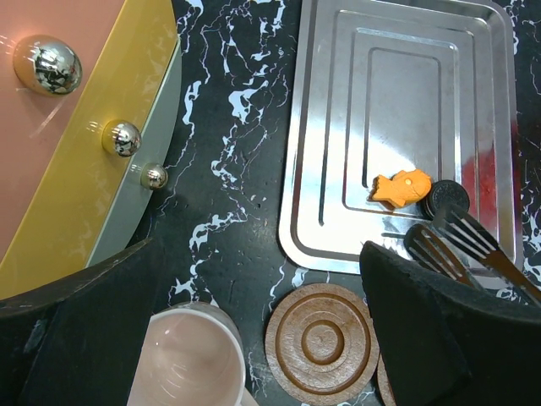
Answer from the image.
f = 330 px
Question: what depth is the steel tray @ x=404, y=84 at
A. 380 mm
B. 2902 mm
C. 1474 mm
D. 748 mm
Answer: A. 380 mm

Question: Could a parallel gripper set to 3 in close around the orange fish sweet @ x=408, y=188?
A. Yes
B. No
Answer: A. Yes

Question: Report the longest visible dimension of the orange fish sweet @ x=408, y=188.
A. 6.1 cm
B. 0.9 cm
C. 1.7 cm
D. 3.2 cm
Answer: A. 6.1 cm

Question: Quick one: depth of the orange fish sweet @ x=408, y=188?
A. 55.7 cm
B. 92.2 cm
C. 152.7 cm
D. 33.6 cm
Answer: D. 33.6 cm

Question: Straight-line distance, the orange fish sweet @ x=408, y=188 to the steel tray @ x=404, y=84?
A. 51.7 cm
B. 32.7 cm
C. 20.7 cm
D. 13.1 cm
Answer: D. 13.1 cm

